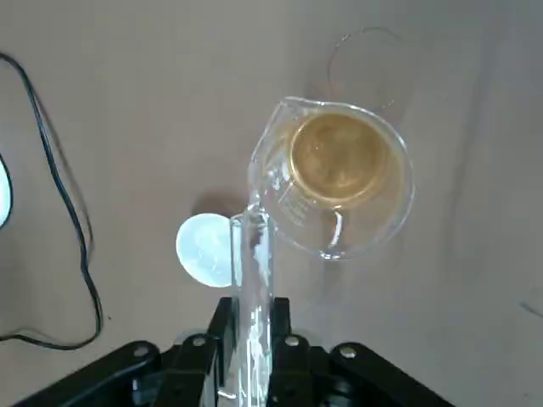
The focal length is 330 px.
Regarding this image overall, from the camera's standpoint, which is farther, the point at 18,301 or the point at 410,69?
the point at 18,301

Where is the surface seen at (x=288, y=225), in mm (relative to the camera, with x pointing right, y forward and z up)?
(9, 182, -10)

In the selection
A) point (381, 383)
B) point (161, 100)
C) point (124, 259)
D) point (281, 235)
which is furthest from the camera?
point (124, 259)

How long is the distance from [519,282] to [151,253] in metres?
0.313

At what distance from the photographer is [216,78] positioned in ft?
0.809

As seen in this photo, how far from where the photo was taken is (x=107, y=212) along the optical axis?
1.025 feet

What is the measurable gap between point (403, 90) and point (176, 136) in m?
0.176

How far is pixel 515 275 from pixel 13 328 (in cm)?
54.0

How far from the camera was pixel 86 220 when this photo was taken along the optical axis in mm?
321

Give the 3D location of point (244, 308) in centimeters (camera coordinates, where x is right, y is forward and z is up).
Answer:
(-1.2, 14.1, -4.3)

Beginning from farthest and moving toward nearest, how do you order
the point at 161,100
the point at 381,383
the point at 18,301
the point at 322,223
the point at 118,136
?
1. the point at 18,301
2. the point at 118,136
3. the point at 161,100
4. the point at 322,223
5. the point at 381,383

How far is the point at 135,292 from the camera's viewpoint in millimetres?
339

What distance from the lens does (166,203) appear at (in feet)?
0.963

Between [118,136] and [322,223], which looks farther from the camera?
[118,136]

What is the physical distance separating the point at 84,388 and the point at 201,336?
37mm

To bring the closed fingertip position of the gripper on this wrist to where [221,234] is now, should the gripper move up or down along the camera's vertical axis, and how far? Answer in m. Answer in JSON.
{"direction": "up", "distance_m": 0.029}

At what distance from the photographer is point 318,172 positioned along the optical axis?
0.792 ft

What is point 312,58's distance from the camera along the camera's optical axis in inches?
8.91

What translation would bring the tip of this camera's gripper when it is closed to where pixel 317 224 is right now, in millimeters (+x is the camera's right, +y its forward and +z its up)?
(35, 43, 41)

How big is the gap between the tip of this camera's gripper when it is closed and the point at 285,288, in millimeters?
143

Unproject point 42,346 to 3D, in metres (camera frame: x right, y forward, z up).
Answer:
(-0.286, 0.405, -0.172)

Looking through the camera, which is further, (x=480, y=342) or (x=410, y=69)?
(x=480, y=342)

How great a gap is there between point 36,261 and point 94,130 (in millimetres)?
179

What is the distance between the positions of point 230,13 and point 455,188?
20.2 cm

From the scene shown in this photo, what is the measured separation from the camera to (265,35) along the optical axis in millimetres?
228

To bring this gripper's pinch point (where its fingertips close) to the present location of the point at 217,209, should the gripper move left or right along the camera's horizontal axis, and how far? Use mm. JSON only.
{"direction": "left", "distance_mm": 39}

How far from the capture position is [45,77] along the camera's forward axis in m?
0.279
